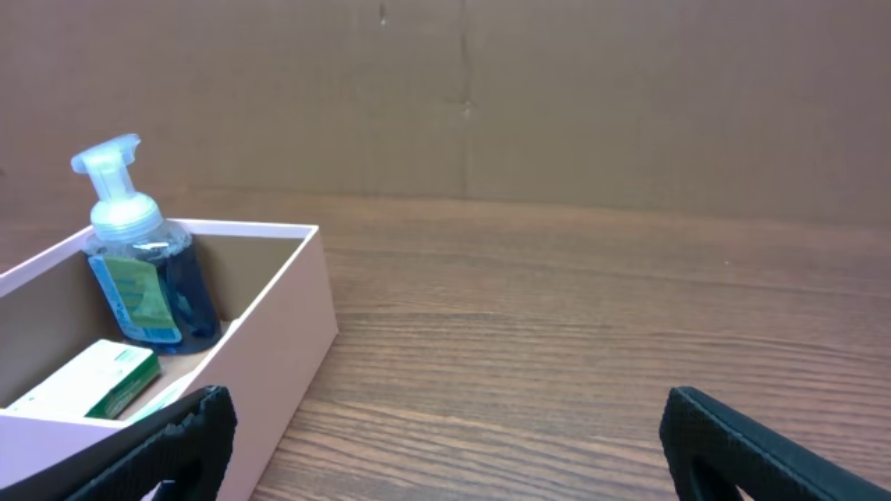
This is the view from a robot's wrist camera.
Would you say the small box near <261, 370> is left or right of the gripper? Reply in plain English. Relative to the gripper, the small box near <261, 370> is on the left.
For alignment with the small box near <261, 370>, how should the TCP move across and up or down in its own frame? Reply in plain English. To center the small box near <261, 370> on the tool axis, the gripper moves 4 inches left and 4 inches down.
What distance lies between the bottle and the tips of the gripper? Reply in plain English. Measured at the fingertips, my distance to the bottle is 13 inches.
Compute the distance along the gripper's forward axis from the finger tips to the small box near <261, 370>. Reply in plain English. The forward offset of the small box near <261, 370> from the gripper's fingertips along the gripper's axis is 6 inches.
